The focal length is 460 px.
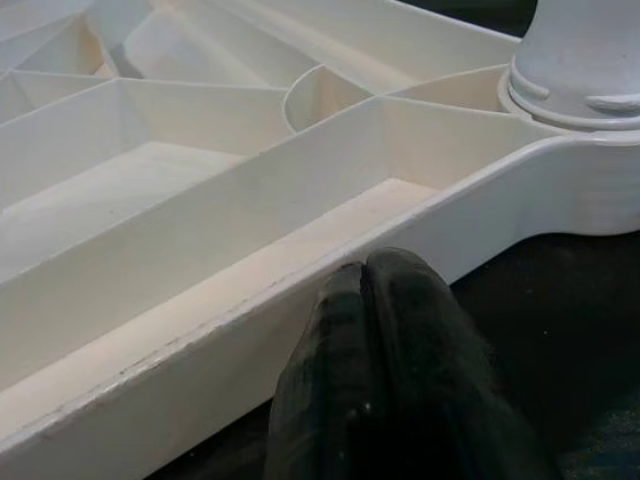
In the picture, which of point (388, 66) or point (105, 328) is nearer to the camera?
point (105, 328)

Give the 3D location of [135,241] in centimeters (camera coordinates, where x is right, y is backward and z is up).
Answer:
(-4.9, -12.4, 0.0)

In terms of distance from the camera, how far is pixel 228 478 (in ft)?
0.326

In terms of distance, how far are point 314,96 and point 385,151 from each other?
47 mm

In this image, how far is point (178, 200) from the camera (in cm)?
12.6

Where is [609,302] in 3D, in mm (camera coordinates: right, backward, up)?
(69, -108, -15)

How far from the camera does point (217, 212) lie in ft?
0.434

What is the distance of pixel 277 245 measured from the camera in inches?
5.66

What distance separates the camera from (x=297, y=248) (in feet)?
0.461

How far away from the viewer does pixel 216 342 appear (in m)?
0.085

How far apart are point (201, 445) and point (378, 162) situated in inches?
3.71

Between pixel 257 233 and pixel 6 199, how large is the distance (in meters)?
0.112

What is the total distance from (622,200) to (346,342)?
0.306 ft

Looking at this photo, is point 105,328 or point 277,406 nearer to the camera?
point 277,406

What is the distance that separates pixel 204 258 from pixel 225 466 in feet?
0.187

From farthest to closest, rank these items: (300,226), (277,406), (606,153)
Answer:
(300,226)
(606,153)
(277,406)

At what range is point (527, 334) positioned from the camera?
106 mm

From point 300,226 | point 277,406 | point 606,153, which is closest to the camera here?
point 277,406

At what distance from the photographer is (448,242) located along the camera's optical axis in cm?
10.7

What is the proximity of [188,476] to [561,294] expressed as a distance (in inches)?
3.73

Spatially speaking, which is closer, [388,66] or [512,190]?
[512,190]

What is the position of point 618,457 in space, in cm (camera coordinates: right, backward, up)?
(5.5, -8.5, -4.0)

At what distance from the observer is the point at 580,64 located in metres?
0.102
